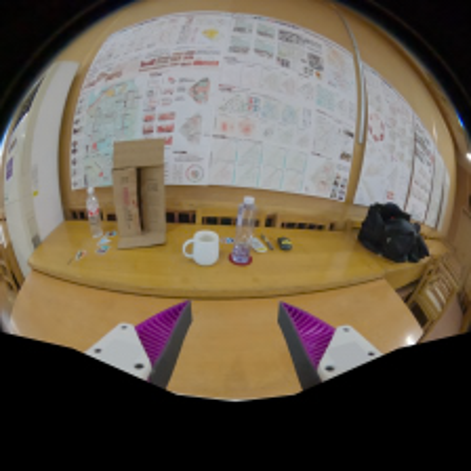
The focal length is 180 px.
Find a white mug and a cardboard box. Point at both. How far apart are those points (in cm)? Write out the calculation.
White mug: at (205, 244), depth ≈ 57.7 cm
Cardboard box: at (137, 165), depth ≈ 58.9 cm
Difference across the image ≈ 40.3 cm
Depth difference = 58.9 − 57.7 = 1.2 cm
Distance = √(difference across the image² + depth difference²) = √(40.3² + 1.2²) = 40.3 cm
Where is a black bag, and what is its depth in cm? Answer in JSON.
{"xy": [387, 232], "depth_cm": 73.0}
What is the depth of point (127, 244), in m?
0.65
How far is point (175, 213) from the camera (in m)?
0.93
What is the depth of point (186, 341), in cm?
40.3
